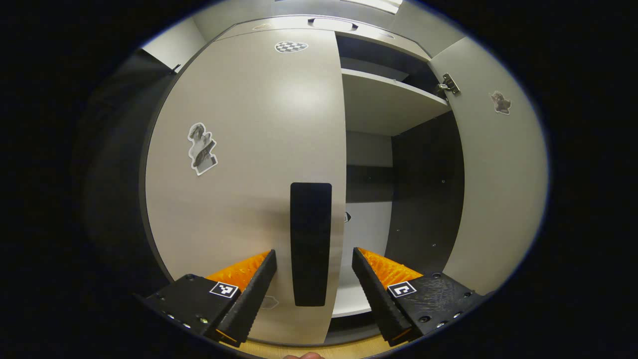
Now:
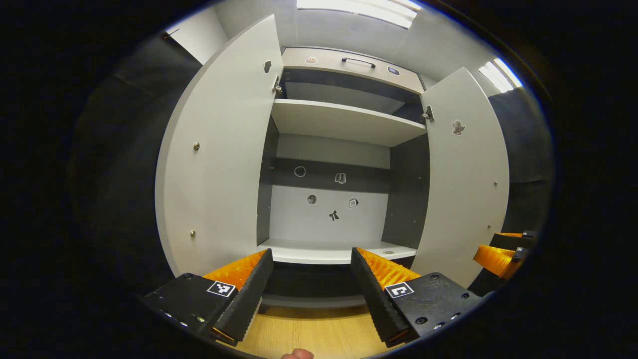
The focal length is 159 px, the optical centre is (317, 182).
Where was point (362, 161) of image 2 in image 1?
[355, 157]
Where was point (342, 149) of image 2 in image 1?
hidden
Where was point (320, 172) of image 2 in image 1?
hidden
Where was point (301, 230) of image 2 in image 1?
hidden
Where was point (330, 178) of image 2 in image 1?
hidden
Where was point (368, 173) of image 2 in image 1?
[364, 172]
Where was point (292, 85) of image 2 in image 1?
hidden
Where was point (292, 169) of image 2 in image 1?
hidden
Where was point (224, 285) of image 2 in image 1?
on the gripper
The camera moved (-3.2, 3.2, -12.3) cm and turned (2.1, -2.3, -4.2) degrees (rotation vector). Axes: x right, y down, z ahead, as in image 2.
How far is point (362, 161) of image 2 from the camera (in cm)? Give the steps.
In image 1: (355, 157)
Lens distortion: small
Without the rotation = (355, 157) rotated by (-2.1, 2.3, 4.2) degrees = (363, 166)
Disparity in y = 166 - 161 = 5 px, too small to triangulate
Estimated depth ≈ 54.0 cm
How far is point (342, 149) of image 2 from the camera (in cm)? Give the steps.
In image 1: hidden, so can't triangulate
Estimated depth ≈ 53.2 cm
